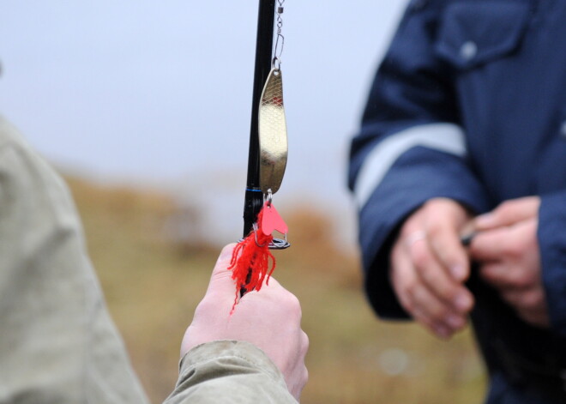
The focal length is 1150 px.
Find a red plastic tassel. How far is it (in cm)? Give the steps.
Location: (252, 260)
Edge pixels: (232, 311), (266, 203)
Span in the image = sqrt((266 - 232)**2 + (311 - 203)**2) = 113 px
True span ~ 6.8 cm
Distance from the camera = focal length * true span / span in the image = 1150 * 6.8 / 113 = 69.2 cm
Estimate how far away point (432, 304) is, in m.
0.984
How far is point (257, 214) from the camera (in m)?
0.691
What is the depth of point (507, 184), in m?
1.026
